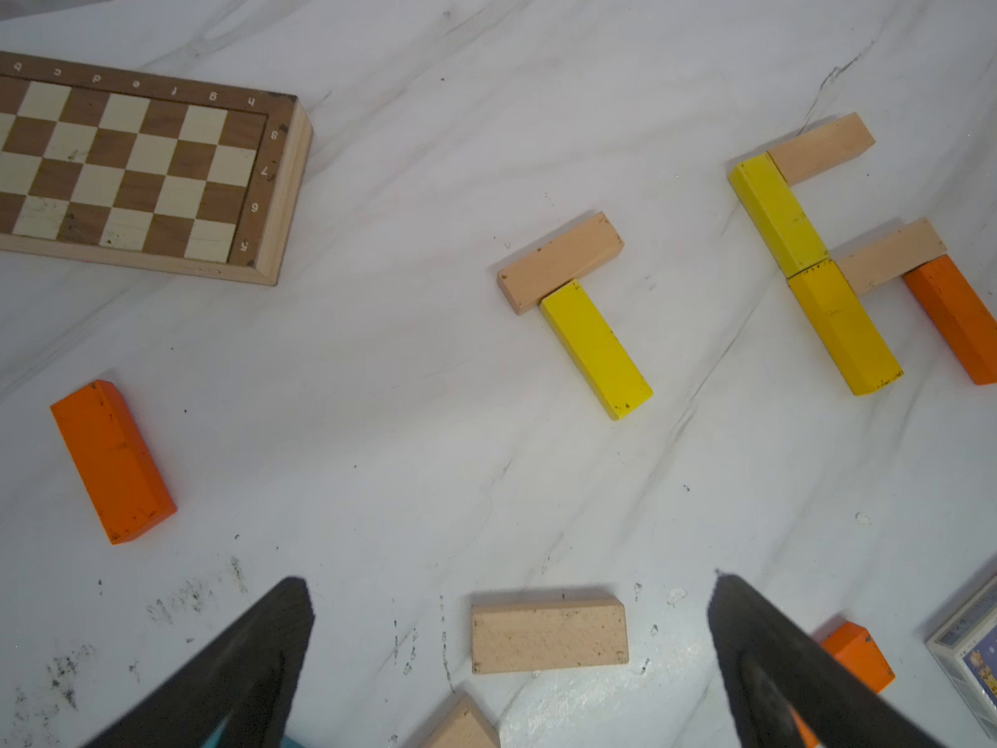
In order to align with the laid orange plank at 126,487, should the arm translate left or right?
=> left
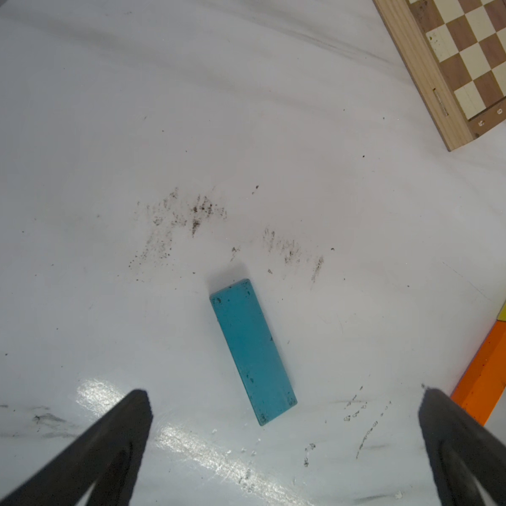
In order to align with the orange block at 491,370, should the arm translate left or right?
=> right
